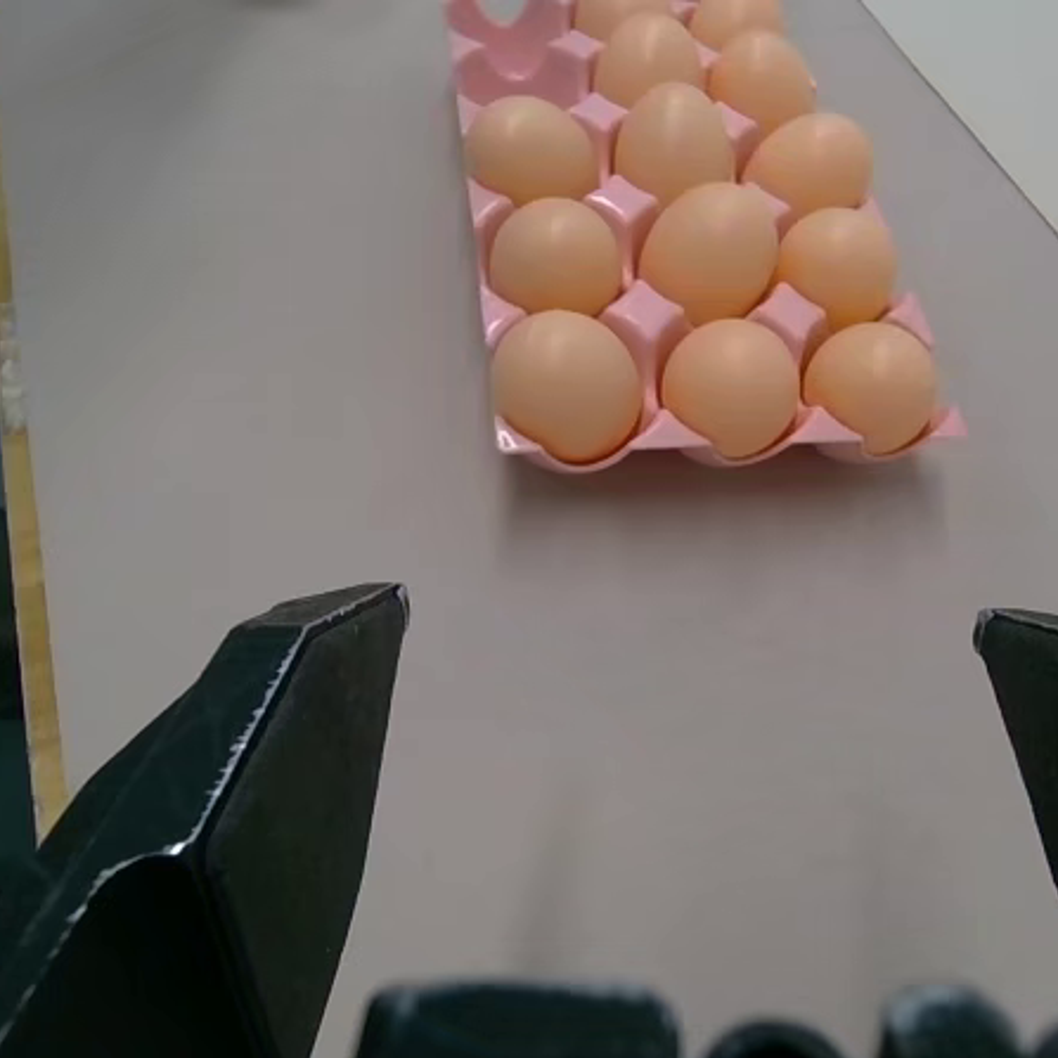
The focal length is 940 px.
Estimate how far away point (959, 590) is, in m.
0.269
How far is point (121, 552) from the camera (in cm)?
24.2
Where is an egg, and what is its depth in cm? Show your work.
Pixel: (732, 377)
Edge pixels: (687, 337), (782, 432)
Size in the image = √((782 - 687)² + (432 - 337)²) = 134 px
Real size ≈ 3.8 cm
Distance from the camera = focal length × real size / size in the image = 940 × 3.8 / 134 = 26.7 cm
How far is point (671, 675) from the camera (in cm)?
23.9
